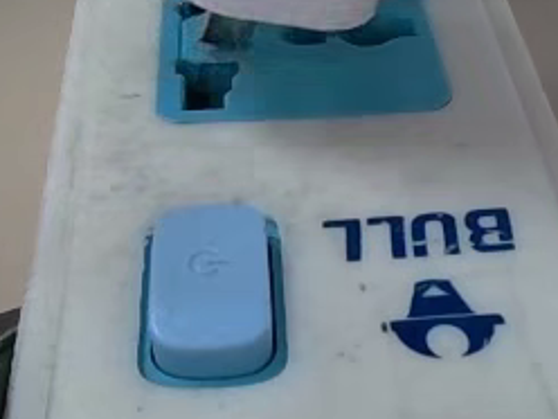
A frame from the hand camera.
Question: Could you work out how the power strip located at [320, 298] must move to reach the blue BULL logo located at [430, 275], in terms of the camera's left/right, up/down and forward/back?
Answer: Right 10 millimetres / up 2 millimetres / forward 1 millimetre

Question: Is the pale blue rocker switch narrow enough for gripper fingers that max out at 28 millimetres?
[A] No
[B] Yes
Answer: B

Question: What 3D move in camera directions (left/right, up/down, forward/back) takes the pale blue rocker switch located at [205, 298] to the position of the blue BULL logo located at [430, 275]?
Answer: Right 20 millimetres / up 2 millimetres / forward 3 millimetres

